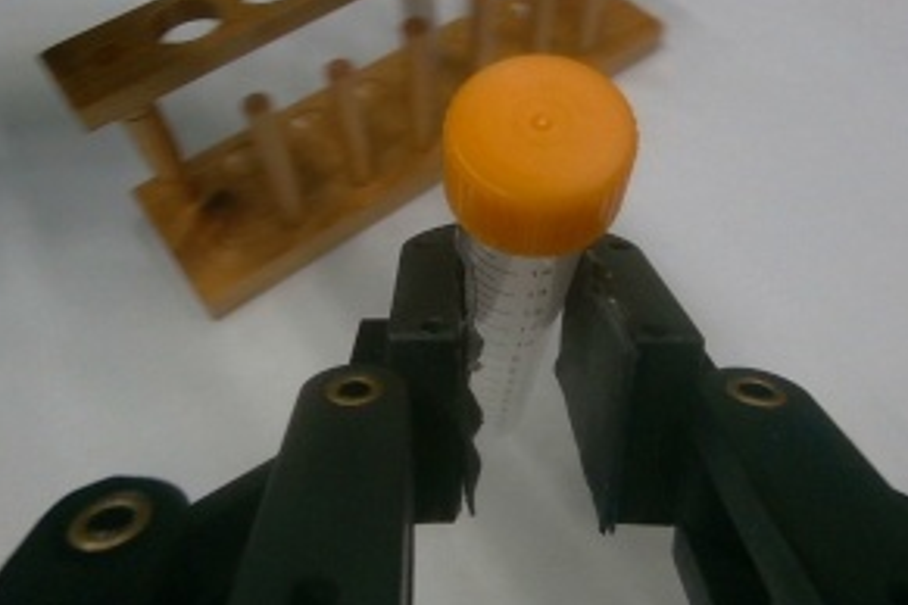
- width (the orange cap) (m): 0.016
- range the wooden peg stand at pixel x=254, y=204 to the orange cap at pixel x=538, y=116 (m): 0.221
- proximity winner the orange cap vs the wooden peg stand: orange cap
